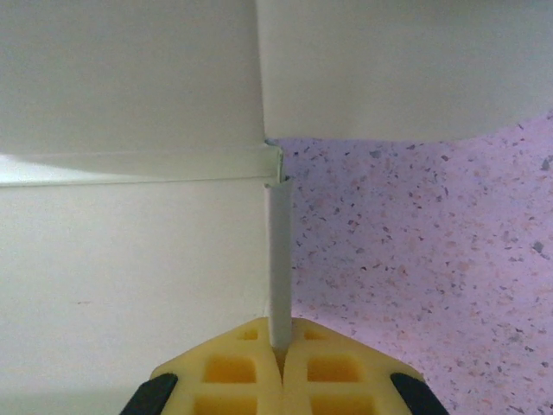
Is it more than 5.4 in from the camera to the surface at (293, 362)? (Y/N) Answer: N.
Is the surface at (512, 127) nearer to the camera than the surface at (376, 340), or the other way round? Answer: The surface at (512, 127).
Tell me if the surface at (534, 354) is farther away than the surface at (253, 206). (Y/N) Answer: Y.
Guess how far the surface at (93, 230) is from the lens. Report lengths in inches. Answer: 4.3 in.
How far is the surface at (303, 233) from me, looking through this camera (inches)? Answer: 6.3 in.
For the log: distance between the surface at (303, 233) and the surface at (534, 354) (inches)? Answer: 4.2 in.
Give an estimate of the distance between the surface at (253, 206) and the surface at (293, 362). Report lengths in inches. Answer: 2.1 in.
